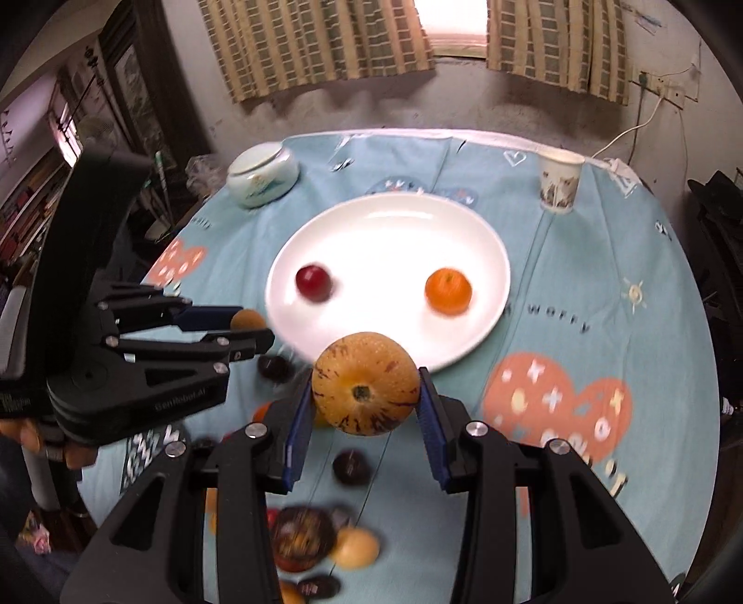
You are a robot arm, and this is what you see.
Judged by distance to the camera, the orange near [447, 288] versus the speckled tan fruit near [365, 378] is farther.
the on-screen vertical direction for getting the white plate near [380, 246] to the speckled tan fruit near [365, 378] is down
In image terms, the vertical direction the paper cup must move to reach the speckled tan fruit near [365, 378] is down.
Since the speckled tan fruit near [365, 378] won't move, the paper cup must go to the left in the image to meet it.
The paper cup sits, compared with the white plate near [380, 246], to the right in the photo.
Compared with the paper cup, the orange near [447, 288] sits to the left in the photo.
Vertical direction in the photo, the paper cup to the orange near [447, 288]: down.
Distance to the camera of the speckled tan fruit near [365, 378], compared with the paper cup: closer.
